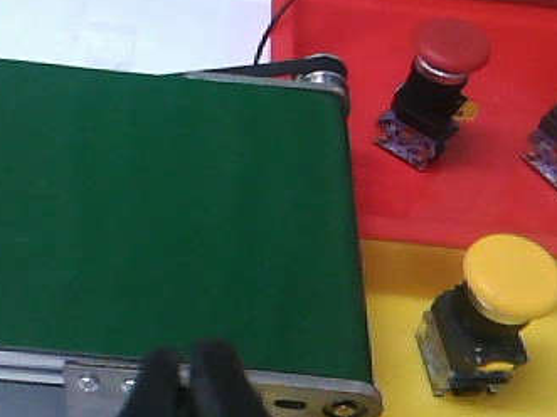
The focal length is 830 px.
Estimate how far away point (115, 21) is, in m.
0.519
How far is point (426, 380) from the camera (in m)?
0.371
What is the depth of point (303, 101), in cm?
38.2
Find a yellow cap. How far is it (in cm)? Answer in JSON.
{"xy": [514, 278], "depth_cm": 31.6}
